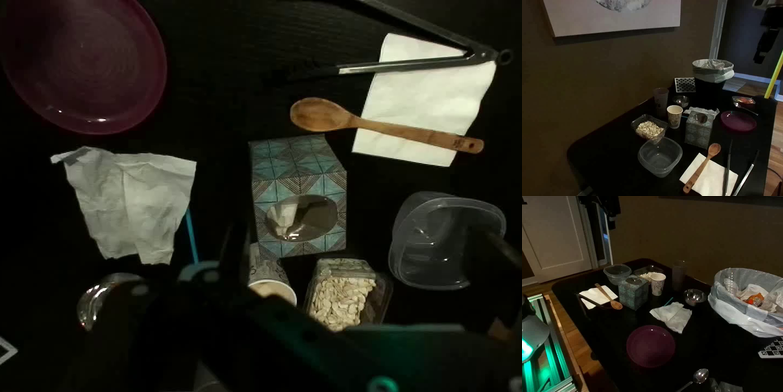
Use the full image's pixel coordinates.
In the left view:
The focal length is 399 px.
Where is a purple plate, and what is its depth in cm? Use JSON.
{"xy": [92, 60], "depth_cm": 48.9}
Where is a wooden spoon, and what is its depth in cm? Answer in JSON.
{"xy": [321, 114], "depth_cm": 55.1}
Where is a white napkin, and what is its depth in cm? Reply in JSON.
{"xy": [422, 98], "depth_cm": 56.1}
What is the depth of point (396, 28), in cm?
51.3
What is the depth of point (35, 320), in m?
0.671
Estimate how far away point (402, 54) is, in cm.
52.7
